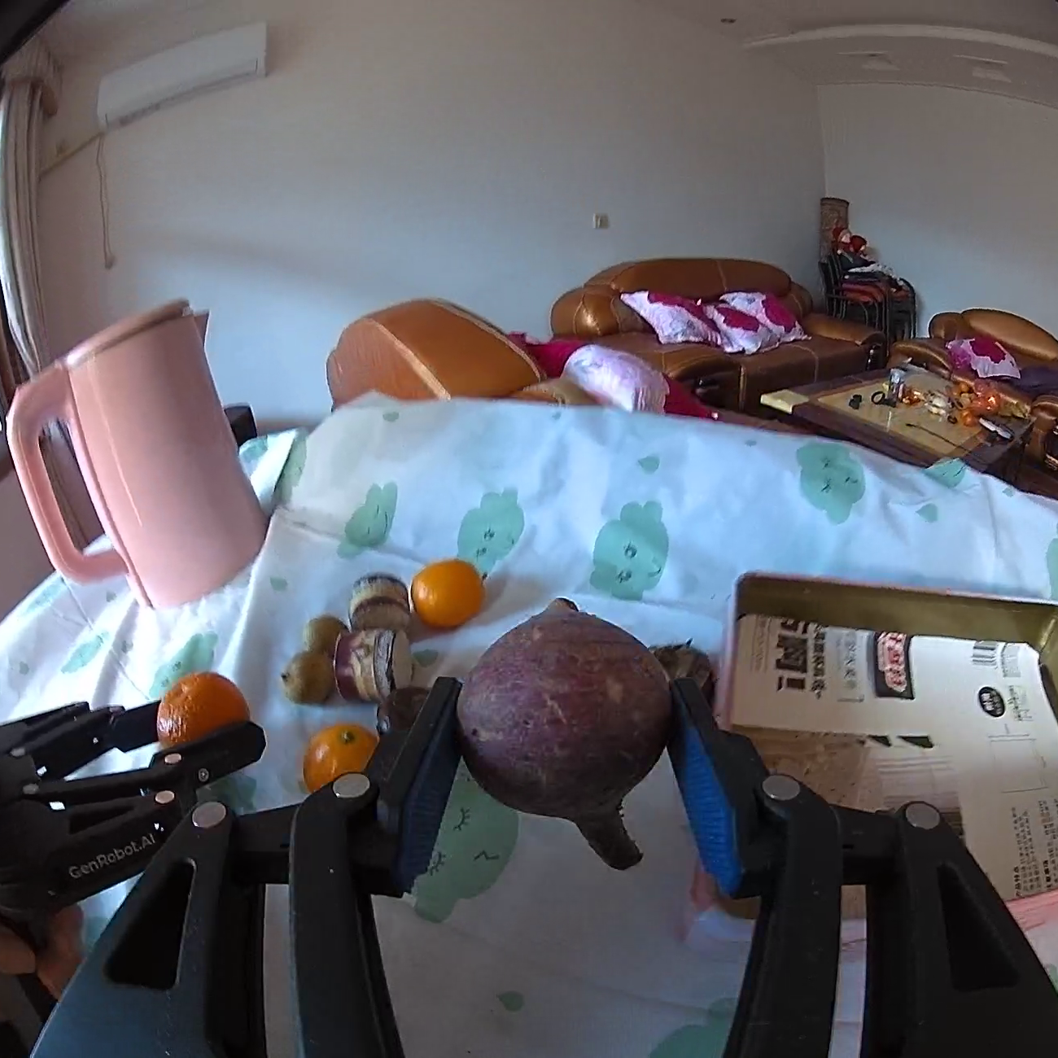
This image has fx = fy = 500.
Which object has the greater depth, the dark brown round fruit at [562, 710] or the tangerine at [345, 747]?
the tangerine

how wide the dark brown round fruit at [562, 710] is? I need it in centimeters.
4.2 cm

